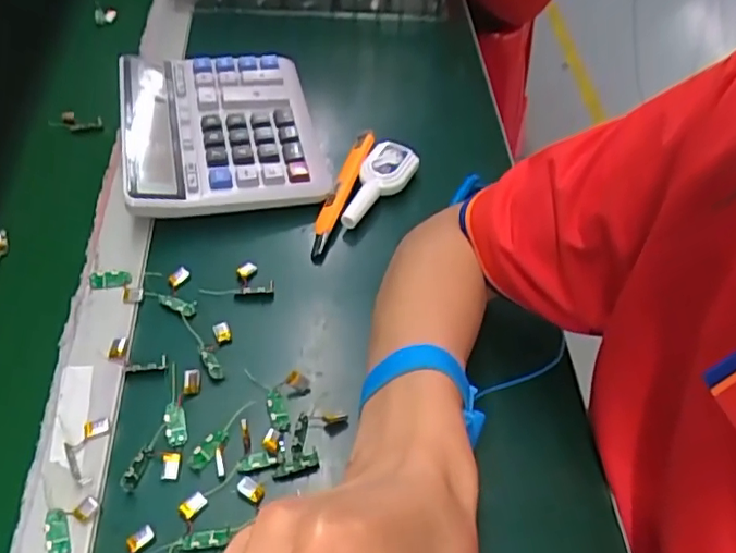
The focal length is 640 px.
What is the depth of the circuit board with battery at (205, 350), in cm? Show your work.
Edges: (185, 317), (217, 381)
Real size ≈ 4.9 cm
Apparent size = √((217 − 185)² + (381 − 317)²) = 72 px
Distance from the camera = focal length × real size / apparent size = 640 × 4.9 / 72 = 43.6 cm
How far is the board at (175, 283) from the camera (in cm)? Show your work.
Edges: (182, 266), (182, 318)
Real size ≈ 3.7 cm
Apparent size = 318 − 266 = 52 px
Distance from the camera = focal length × real size / apparent size = 640 × 3.7 / 52 = 45.5 cm
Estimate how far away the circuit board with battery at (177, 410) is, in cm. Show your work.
Edges: (171, 363), (183, 446)
Real size ≈ 5.3 cm
Apparent size = √((183 − 171)² + (446 − 363)²) = 84 px
Distance from the camera = focal length × real size / apparent size = 640 × 5.3 / 84 = 40.4 cm
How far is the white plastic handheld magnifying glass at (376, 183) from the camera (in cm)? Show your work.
Edges: (405, 145), (345, 228)
Real size ≈ 8.3 cm
Apparent size = √((405 − 345)² + (228 − 145)²) = 102 px
Distance from the camera = focal length × real size / apparent size = 640 × 8.3 / 102 = 52.1 cm
